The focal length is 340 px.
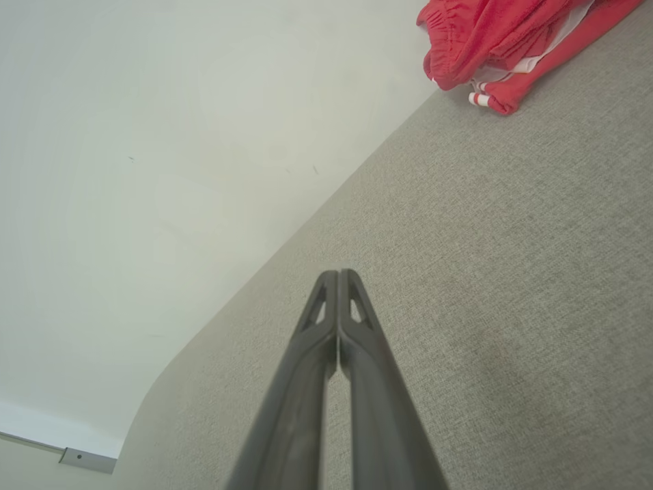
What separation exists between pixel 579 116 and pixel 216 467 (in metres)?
0.374

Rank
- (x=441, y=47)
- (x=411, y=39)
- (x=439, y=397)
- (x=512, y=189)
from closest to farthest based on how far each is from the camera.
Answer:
1. (x=439, y=397)
2. (x=512, y=189)
3. (x=441, y=47)
4. (x=411, y=39)

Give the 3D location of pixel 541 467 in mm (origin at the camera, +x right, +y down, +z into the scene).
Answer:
(83, 86, 116)

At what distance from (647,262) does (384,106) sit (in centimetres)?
49.5

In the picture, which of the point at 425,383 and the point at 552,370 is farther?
the point at 425,383

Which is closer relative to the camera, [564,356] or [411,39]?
[564,356]

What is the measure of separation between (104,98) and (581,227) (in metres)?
0.652

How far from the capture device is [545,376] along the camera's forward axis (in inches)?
5.22

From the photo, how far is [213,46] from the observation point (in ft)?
1.713

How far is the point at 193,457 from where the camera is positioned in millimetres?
314

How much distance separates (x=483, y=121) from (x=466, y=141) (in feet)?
0.069

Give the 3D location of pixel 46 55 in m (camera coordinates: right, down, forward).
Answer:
(-0.411, -0.278, 0.524)

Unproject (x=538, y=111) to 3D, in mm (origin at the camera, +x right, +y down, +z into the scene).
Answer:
(151, -95, 234)

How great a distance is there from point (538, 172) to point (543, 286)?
0.083 metres

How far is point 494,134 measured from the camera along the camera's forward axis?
0.851 feet

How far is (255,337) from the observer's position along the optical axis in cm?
36.8

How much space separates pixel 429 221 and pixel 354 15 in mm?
400

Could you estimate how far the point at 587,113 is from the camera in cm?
19.9

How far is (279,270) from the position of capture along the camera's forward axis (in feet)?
1.493

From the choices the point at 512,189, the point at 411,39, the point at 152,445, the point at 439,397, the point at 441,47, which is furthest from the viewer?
the point at 411,39

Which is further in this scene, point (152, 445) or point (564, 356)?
point (152, 445)

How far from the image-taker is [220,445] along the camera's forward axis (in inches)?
11.36

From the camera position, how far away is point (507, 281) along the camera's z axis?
0.173m
